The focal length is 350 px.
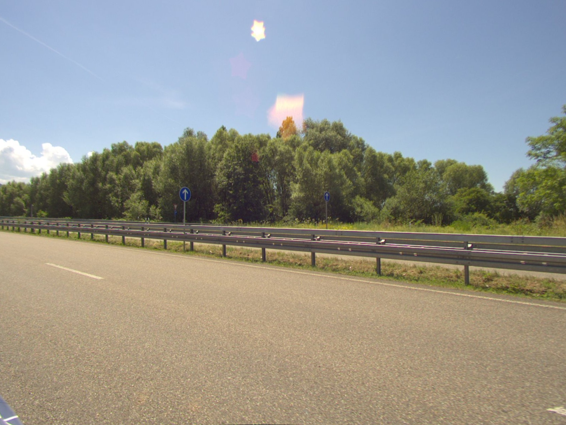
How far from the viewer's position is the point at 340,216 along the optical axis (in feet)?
134

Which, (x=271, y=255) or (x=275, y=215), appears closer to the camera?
(x=271, y=255)

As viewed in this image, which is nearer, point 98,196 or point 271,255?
point 271,255

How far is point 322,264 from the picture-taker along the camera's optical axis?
10.5 metres

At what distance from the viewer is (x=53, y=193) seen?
2845 inches

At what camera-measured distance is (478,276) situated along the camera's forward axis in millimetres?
8141

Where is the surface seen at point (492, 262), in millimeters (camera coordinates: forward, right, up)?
(7221, 4113, -960)

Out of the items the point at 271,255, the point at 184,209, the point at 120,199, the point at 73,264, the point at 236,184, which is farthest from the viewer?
the point at 120,199

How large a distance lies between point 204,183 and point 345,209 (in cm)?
2337

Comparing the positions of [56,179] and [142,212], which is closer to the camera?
[142,212]

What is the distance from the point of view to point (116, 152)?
219 ft

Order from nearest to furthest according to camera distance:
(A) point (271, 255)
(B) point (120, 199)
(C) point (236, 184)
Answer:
(A) point (271, 255) → (C) point (236, 184) → (B) point (120, 199)

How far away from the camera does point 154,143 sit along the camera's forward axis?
227ft

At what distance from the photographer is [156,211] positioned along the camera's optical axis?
5238 centimetres

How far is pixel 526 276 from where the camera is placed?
782cm

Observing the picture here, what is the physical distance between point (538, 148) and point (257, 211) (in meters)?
27.9

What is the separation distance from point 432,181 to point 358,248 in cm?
3799

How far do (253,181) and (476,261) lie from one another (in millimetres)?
36774

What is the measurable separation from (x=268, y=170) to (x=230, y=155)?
520 cm

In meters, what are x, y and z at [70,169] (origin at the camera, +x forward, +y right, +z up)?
(62.22, -38.79, 7.58)

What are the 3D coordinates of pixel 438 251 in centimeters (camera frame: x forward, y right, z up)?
(795, 338, -83)

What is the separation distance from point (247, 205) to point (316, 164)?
964 cm

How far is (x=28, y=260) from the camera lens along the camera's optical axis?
1102cm
